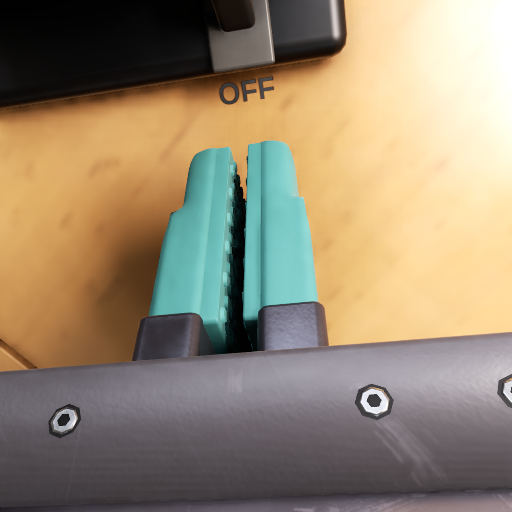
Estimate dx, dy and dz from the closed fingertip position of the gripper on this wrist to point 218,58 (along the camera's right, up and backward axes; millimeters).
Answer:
(-9, 40, -2)

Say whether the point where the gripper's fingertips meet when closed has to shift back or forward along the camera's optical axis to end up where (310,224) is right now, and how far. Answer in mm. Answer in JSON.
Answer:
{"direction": "forward", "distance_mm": 25}

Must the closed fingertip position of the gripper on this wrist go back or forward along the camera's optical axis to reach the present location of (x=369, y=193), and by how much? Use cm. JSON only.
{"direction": "forward", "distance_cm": 2.0}

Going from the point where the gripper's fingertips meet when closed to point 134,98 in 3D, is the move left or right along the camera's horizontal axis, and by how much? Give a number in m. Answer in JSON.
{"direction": "left", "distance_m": 0.038}

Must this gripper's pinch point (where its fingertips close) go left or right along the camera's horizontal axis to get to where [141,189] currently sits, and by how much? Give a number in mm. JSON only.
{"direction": "left", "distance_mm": 38}

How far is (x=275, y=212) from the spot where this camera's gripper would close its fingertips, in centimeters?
3.5

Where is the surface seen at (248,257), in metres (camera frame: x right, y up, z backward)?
(-0.001, 0.000, -0.091)

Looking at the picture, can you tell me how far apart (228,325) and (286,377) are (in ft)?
0.082

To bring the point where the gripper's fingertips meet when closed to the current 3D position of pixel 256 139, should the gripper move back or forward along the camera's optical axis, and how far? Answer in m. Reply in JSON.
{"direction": "forward", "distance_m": 0.020}

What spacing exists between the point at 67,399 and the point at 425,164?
0.123 meters

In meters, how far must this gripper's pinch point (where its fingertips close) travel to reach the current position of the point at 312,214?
0.031

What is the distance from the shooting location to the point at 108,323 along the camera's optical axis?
0.564 ft

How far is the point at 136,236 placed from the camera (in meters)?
0.162

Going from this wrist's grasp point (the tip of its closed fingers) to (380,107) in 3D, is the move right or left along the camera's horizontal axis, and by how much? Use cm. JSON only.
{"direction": "right", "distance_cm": 3.9}

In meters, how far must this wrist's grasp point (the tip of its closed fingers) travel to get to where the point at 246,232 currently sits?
0.036

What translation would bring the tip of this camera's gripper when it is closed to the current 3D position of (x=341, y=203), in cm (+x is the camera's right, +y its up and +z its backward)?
(2.9, 0.1, -2.2)

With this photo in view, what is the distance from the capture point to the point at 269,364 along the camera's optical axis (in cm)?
6.7

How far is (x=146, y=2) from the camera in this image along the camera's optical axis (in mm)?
132

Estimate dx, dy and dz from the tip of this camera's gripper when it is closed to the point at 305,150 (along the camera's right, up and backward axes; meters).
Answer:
(0.017, 0.018, -0.019)

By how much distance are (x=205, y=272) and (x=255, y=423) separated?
35 mm
